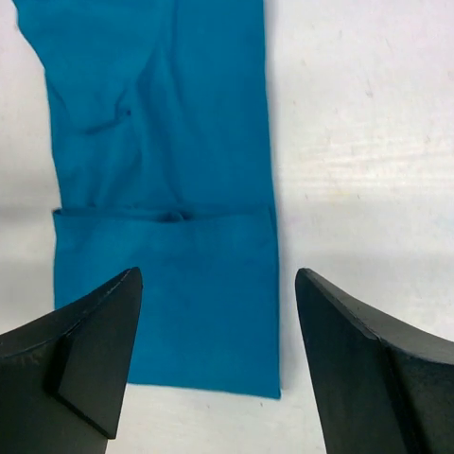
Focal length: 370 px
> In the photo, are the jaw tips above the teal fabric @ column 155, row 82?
No.
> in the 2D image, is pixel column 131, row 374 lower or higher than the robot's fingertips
Lower.
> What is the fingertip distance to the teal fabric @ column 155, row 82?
Approximately 20.5 centimeters.
